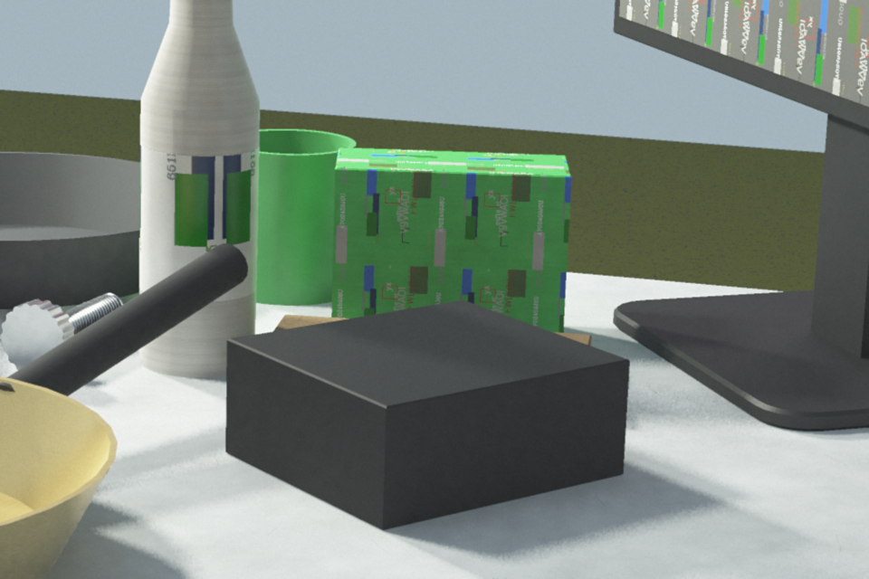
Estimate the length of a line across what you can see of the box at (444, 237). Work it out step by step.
Physical size ≈ 12.4 cm
Endpoints: (334, 232), (568, 244)
Size in pixels = √((568 - 334)² + (244 - 232)²) = 234 px
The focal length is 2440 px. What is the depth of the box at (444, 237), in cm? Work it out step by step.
Depth = focal length · physical size / size in pixels = 2440 · 12.4 / 234 = 129.3 cm
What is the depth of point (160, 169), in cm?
122.0
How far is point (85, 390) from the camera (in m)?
1.214
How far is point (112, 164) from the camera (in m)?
1.538
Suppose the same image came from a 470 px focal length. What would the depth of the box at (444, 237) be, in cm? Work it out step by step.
Depth = focal length · physical size / size in pixels = 470 · 12.4 / 234 = 24.9 cm
